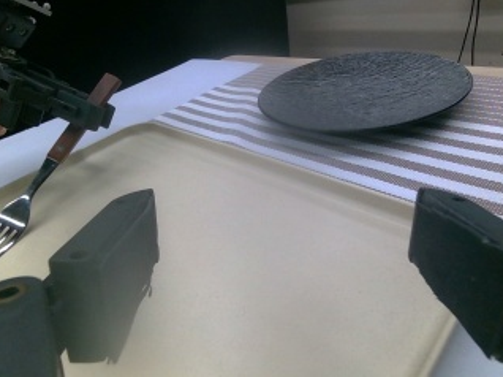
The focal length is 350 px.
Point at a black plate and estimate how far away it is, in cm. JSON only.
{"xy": [356, 92], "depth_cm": 37.6}
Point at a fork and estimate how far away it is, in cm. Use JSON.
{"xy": [2, 233], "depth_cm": 28.3}
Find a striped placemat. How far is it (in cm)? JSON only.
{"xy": [499, 151], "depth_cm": 25.4}
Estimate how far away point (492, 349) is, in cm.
7.0
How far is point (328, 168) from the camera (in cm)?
27.8
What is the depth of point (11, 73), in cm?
27.8
